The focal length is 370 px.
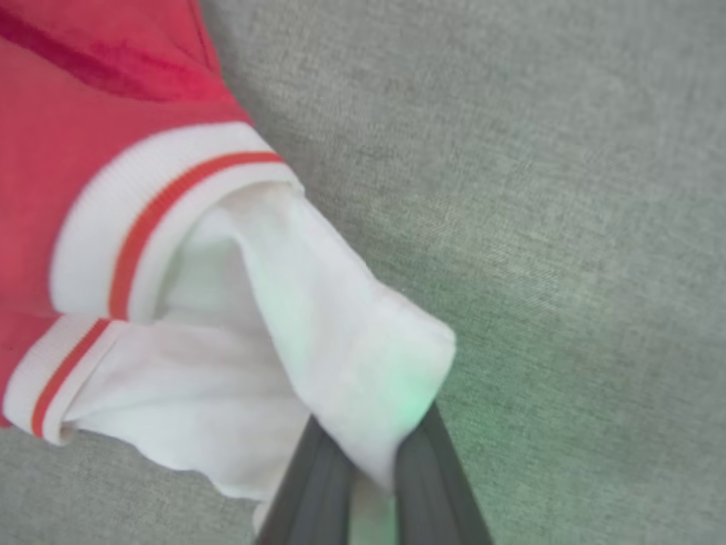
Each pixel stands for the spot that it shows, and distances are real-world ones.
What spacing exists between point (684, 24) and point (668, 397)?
0.118 m

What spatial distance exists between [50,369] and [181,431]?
38mm

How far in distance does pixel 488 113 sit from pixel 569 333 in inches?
2.72

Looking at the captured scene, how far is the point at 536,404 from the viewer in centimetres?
11.0

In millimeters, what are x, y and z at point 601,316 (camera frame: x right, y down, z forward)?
(71, 13, 110)

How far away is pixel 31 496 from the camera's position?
0.117 metres

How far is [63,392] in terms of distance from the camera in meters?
0.098

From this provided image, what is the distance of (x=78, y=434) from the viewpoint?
0.114 meters

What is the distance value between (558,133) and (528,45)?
0.028m

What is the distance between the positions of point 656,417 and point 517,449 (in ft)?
0.145

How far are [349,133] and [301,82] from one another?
0.020 m

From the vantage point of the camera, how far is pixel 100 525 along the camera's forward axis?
0.381 ft

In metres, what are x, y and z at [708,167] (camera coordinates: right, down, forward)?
(0.107, -0.033, 0.113)

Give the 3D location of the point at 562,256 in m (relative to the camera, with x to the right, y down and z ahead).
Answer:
(0.058, -0.005, 0.110)

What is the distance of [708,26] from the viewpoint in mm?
115

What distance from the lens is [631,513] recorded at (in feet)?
0.370

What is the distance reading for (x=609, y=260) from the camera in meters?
0.110

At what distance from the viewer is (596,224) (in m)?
0.110
